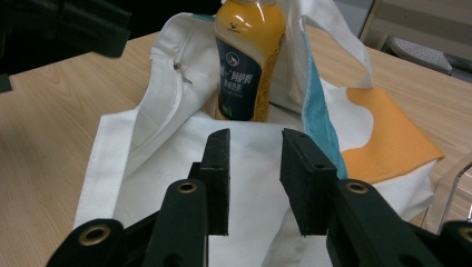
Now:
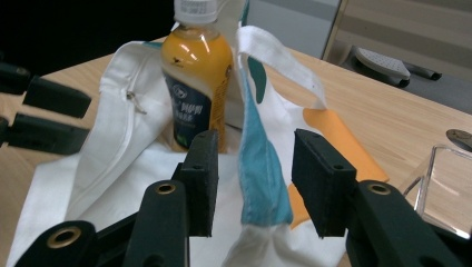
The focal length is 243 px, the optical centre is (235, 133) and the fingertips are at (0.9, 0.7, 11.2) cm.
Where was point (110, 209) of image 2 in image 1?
[158, 172]
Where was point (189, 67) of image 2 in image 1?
[245, 33]
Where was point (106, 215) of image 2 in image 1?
[154, 176]
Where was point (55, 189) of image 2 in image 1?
[116, 140]
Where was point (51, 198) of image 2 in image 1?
[114, 148]
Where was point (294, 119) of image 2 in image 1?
[336, 99]
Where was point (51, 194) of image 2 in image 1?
[113, 144]
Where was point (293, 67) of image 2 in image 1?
[348, 37]
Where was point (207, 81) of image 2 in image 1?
[261, 49]
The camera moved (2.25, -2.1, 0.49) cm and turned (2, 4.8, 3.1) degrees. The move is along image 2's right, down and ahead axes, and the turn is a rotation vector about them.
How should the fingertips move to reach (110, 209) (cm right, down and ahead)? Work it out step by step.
Same point in image 1: (158, 172)
Lens distortion: small
Without the rotation = (158, 172) rotated by (-2, -4.8, -3.1) degrees = (137, 187)
Shift in x = 137 − 110 = 27 px
Pixels from centre = 137 − 235 = -98 px
Depth = (focal length × move right − pixels from centre × move ahead) / shift = (243 × 2.25 − (-98) × 0.49) / 27 = (546.75 − (-48.02)) / 27 = 594.77 / 27 = 22.0 cm
Right of the camera = (x − centre x) × depth / focal length = (110 − 235) × 22.0 / 243 = -11.3 cm
Down from the camera = (y − centre y) × depth / focal length = (209 − 133) × 22.0 / 243 = 6.9 cm
Offset = (right, down, depth) − fingertips = (-11.3, 6.9, 22.0) − (0.9, 0.7, 11.2) = (-12.2, 6.2, 10.8) cm
Between the fingers? no
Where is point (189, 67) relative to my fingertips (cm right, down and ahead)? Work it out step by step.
Same point in image 1: (245, 33)
Lens distortion: small
Without the rotation = (245, 33) rotated by (-2, -4.8, -3.1) degrees = (220, 43)
Shift in x = 220 − 189 = 31 px
Pixels from centre = 220 − 235 = -15 px
Depth = (focal length × move right − pixels from centre × move ahead) / shift = (243 × 2.25 − (-15) × 0.49) / 31 = (546.75 − (-7.35)) / 31 = 554.1 / 31 = 17.9 cm
Right of the camera = (x − centre x) × depth / focal length = (189 − 235) × 17.9 / 243 = -3.4 cm
Down from the camera = (y − centre y) × depth / focal length = (67 − 133) × 17.9 / 243 = -4.9 cm
Offset = (right, down, depth) − fingertips = (-3.4, -4.9, 17.9) − (0.9, 0.7, 11.2) = (-4.3, -5.6, 6.7) cm
Between the fingers? no
